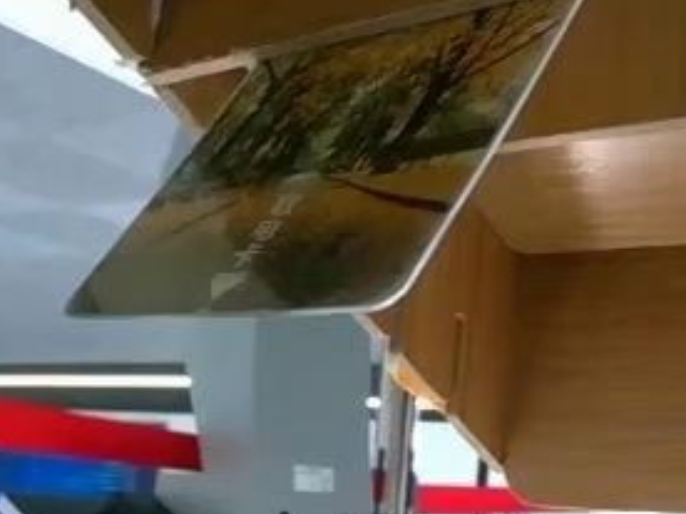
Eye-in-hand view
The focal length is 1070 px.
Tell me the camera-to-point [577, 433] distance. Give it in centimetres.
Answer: Approximately 24.4 cm.
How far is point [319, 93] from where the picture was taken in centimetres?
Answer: Approximately 15.1 cm.
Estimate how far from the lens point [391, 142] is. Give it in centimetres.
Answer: Approximately 12.9 cm.
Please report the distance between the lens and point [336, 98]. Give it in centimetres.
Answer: Approximately 14.7 cm.
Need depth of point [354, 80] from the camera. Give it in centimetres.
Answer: Approximately 14.8 cm.
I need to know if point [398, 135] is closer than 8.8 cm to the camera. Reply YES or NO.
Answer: NO.
